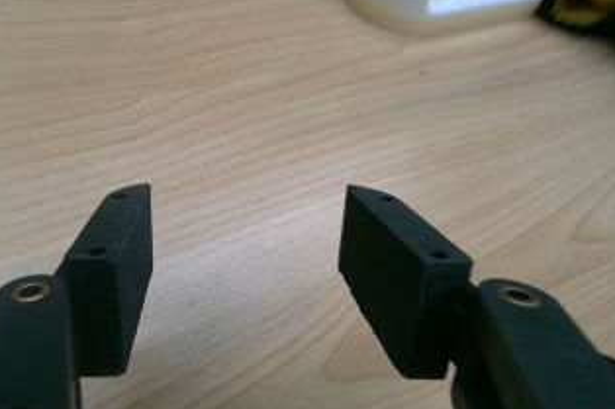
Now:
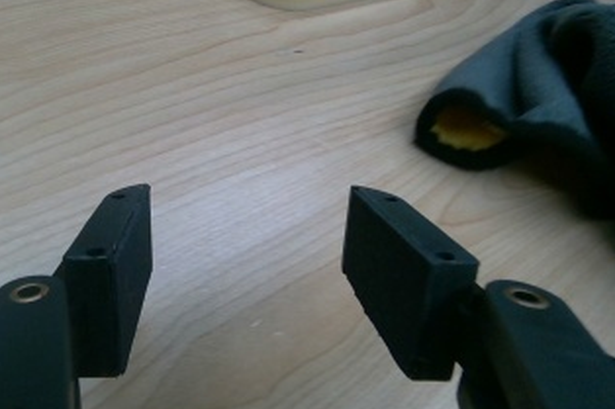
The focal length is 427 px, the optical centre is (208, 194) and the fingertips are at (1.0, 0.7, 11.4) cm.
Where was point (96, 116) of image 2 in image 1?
[253, 122]
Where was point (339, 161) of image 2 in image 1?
[470, 175]
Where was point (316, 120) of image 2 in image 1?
[446, 136]
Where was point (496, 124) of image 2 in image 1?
out of view
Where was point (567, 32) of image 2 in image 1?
out of view
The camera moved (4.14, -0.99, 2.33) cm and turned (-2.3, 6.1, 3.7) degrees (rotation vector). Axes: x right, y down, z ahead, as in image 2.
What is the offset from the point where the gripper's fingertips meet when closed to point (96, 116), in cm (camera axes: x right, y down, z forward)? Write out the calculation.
Same point in image 1: (253, 122)
Lens distortion: small
Without the rotation = (253, 122) rotated by (2.3, -6.1, -3.7) degrees = (202, 103)
Disparity in x = 202 - 96 = 106 px
Pixels from centre = 202 - 208 = -6 px
Depth = (focal length · move right - pixels from centre · move ahead) / disparity = (427 · 4.14 - (-6) · 2.33) / 106 = (1767.78 - (-13.98)) / 106 = 1781.76 / 106 = 16.8 cm
Right of the camera = (x - centre x) · depth / focal length = (96 - 208) · 16.8 / 427 = -4.4 cm
Down from the camera = (y - centre y) · depth / focal length = (116 - 194) · 16.8 / 427 = -3.1 cm
Offset = (right, down, depth) - fingertips = (-4.4, -3.1, 16.8) - (1.0, 0.7, 11.4) = (-5.4, -3.8, 5.4) cm
Is that point where the fingertips would close? no
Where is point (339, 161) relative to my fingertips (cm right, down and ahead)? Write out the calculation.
Same point in image 1: (470, 175)
Lens distortion: small
Without the rotation = (470, 175) rotated by (2.3, -6.1, -3.7) degrees = (410, 145)
Disparity in x = 410 - 339 = 71 px
Pixels from centre = 410 - 208 = 202 px
Depth = (focal length · move right - pixels from centre · move ahead) / disparity = (427 · 4.14 - 202 · 2.33) / 71 = (1767.78 - 470.66) / 71 = 1297.12 / 71 = 18.3 cm
Right of the camera = (x - centre x) · depth / focal length = (339 - 208) · 18.3 / 427 = 5.6 cm
Down from the camera = (y - centre y) · depth / focal length = (161 - 194) · 18.3 / 427 = -1.4 cm
Offset = (right, down, depth) - fingertips = (5.6, -1.4, 18.3) - (1.0, 0.7, 11.4) = (4.6, -2.1, 6.9) cm
Is that point where the fingertips would close? no
